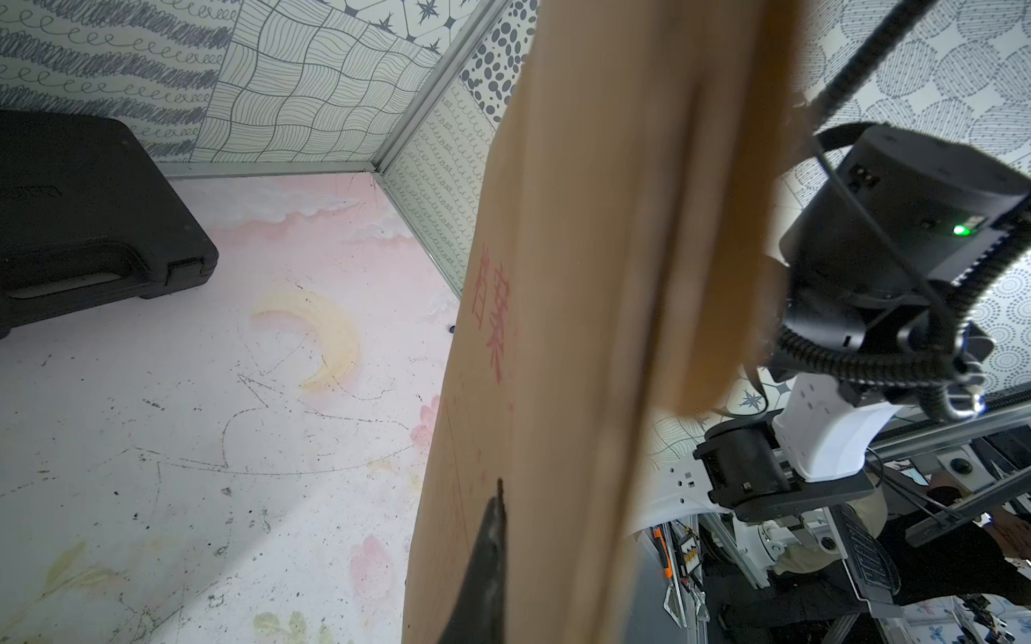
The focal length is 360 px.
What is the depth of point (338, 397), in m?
0.507
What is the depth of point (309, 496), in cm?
42.5
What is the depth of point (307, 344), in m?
0.515
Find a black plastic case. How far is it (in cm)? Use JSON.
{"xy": [102, 235], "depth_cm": 34.8}
